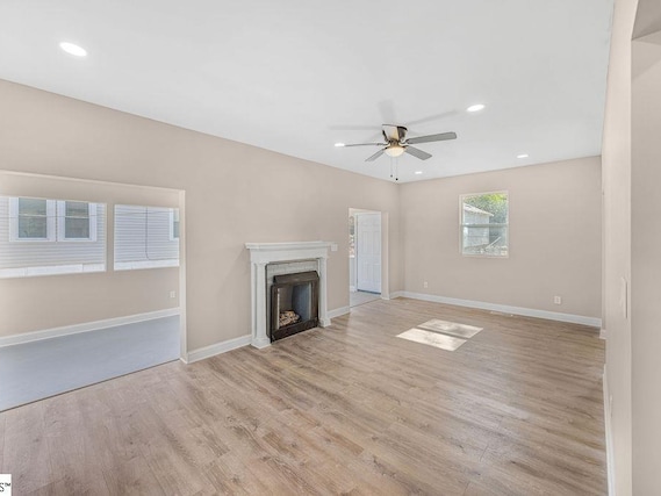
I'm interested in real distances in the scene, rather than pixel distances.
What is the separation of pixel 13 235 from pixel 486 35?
610cm

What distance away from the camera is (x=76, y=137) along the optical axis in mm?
2658

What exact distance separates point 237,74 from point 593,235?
18.9ft

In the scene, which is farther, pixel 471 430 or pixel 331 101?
pixel 331 101

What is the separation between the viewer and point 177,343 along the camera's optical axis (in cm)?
416

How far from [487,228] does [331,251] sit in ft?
10.5

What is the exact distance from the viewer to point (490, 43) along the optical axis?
207 cm

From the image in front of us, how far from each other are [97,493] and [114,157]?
9.07 feet

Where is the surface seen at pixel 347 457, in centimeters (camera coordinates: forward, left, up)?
(204, -11, -143)

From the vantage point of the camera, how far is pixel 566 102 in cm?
300

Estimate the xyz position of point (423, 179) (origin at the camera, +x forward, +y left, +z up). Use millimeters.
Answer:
(6779, -2053, 1532)

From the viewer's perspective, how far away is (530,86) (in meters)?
2.67

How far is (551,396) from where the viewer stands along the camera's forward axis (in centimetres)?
286

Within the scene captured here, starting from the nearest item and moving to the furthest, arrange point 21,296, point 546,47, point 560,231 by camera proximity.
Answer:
point 546,47 < point 21,296 < point 560,231

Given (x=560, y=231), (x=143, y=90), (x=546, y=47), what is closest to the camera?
(x=546, y=47)

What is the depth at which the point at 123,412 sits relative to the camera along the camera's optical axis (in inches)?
97.2

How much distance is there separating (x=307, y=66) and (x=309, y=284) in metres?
3.22

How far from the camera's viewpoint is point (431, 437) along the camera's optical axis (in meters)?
2.27

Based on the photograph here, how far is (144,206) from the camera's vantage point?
17.5 ft

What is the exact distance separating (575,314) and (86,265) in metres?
8.08

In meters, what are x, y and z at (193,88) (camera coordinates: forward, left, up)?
(2.57, 1.21, 1.40)

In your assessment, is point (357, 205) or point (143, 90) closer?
point (143, 90)

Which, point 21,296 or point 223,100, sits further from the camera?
point 21,296
